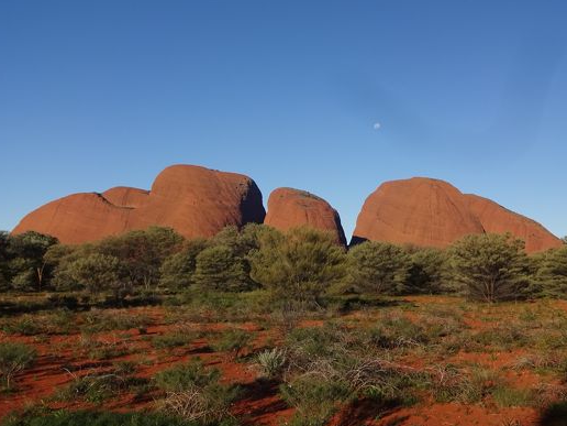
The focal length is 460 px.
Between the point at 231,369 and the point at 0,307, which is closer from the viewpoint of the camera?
the point at 231,369

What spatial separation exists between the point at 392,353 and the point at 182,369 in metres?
5.91

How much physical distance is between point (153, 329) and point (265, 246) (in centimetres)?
1238

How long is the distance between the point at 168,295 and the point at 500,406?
25.8 metres

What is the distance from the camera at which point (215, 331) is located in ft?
53.3

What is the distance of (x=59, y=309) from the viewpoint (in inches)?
803

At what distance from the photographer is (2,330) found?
16.0 metres

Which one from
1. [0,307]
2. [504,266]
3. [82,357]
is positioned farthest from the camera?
[504,266]

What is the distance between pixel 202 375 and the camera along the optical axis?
8403 millimetres

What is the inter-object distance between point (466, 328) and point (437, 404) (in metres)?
9.22

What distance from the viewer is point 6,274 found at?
3830 cm

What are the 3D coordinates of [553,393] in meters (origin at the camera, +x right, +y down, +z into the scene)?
(4.60, 3.07, 7.81)

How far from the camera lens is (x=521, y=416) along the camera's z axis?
288 inches

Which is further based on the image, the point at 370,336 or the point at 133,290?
the point at 133,290

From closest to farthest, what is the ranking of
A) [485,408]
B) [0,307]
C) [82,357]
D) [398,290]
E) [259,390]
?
[485,408] < [259,390] < [82,357] < [0,307] < [398,290]

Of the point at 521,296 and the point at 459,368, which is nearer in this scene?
the point at 459,368

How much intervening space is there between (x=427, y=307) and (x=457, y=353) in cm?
1187

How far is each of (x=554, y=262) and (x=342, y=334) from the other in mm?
24753

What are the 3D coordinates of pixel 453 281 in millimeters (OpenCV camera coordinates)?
(12861, 5164, 34449)

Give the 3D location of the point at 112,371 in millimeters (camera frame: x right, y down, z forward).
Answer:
(-3783, 3506, 10360)

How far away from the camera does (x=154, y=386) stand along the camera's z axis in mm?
9330

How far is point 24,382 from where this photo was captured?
996 cm

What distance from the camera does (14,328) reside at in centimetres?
1586
